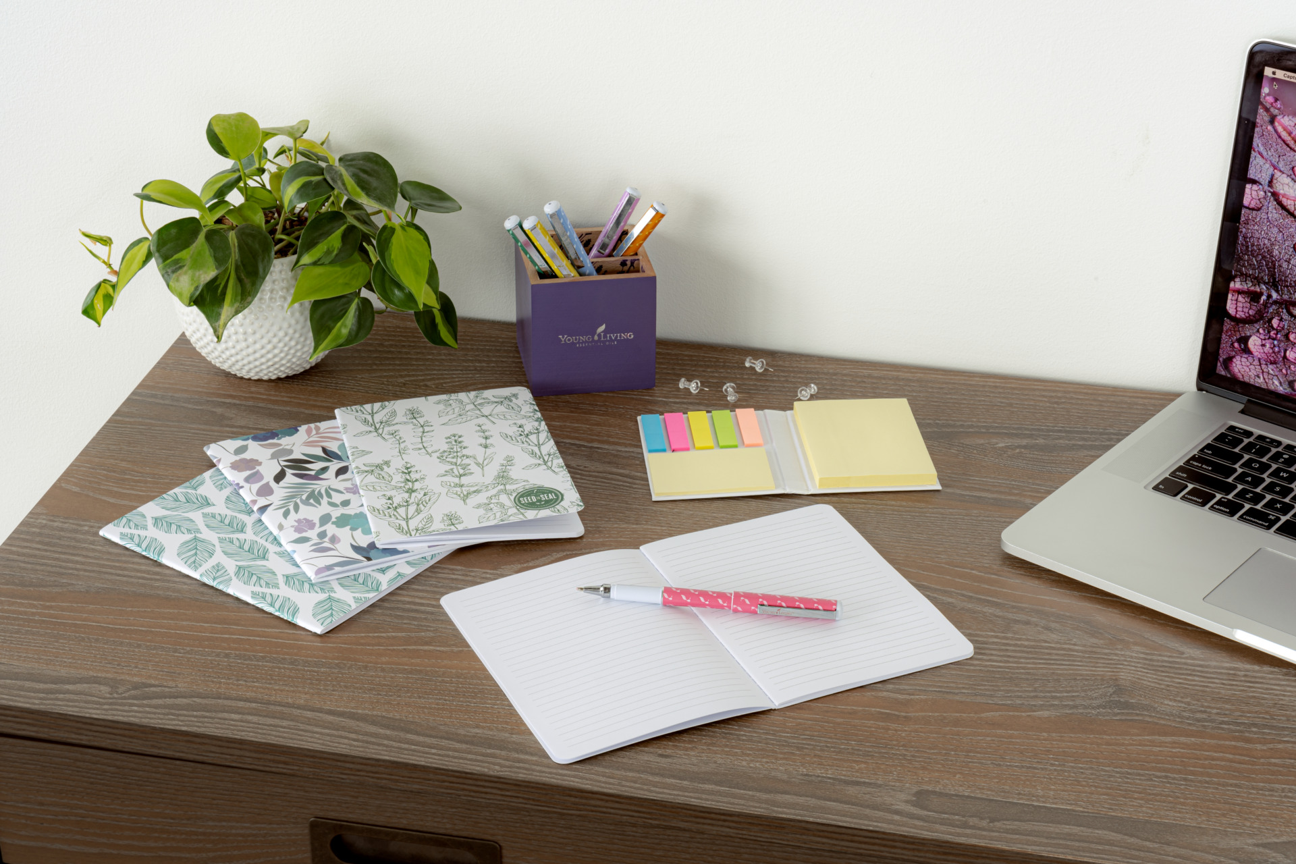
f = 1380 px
Width of the lined notebook page at (810, 572) please. 10.4 cm
For a two-finger grasp, how wide is the purple pen holder box? 9.3 cm
Need to know how long the open notebook at (697, 652) is before moving on. 23.2 cm
real length of the lined notebook page at (810, 572)? 18.0 cm
For my depth test, please say which of the open notebook at (697, 652) and the sticky note set at (787, 451) is the farther object. the sticky note set
The pink patterned pen at (719, 601) and the sticky note set at (787, 451): which is the larger item? the sticky note set
